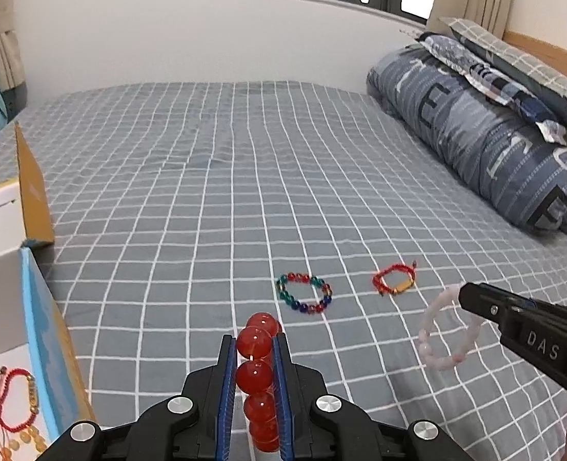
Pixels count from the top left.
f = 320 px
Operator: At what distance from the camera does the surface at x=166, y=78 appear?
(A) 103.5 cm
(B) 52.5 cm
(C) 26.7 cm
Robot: A
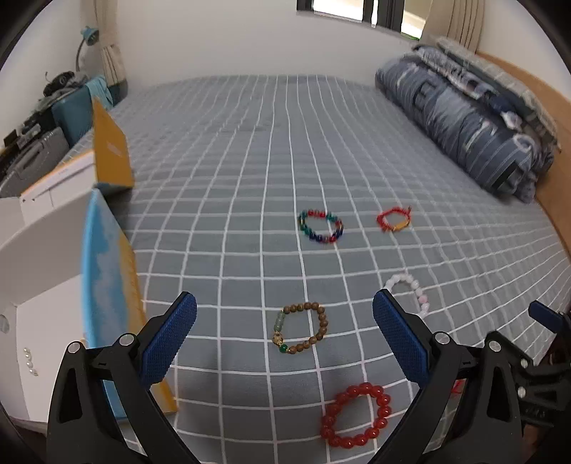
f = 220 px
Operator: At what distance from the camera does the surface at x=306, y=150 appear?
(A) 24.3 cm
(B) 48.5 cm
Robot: B
